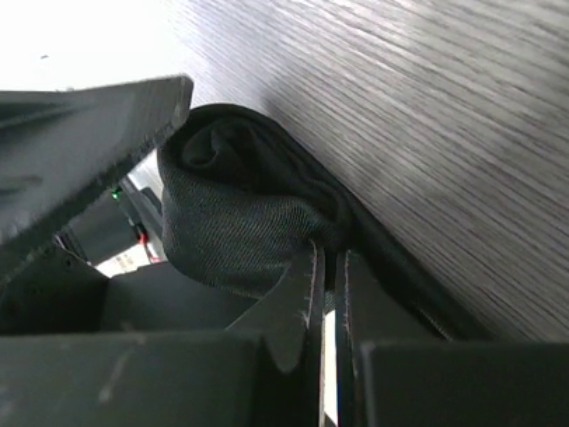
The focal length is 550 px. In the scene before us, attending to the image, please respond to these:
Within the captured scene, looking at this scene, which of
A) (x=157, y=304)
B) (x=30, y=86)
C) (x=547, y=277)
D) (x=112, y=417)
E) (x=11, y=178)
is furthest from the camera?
(x=30, y=86)

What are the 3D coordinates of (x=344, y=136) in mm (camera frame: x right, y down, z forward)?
(14, -19, 131)

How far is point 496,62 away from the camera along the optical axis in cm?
7.8

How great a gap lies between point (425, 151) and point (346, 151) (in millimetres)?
32

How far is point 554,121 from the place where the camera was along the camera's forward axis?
0.244 ft

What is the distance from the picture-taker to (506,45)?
7.5cm

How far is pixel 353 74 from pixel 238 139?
48 mm

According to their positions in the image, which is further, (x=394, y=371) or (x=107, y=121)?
(x=107, y=121)

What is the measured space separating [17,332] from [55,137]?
3.07 inches

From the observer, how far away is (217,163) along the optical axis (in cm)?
14.6

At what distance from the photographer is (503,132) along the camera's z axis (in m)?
0.084

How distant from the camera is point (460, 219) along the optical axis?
106mm

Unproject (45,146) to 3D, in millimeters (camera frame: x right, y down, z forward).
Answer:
(-50, -14, 120)

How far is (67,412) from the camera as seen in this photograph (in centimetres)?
3.4

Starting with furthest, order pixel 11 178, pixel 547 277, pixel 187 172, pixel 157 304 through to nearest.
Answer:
pixel 157 304, pixel 187 172, pixel 11 178, pixel 547 277

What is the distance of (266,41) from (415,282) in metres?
0.072

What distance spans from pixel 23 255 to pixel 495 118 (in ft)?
0.306

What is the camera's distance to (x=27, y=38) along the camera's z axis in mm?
723

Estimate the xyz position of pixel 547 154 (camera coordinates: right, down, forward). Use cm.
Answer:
(3.9, -0.9, 7.8)

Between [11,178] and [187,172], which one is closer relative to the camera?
[11,178]

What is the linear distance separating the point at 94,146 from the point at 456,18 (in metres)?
0.074

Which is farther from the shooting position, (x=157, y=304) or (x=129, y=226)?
(x=129, y=226)

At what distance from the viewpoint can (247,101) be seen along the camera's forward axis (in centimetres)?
17.6
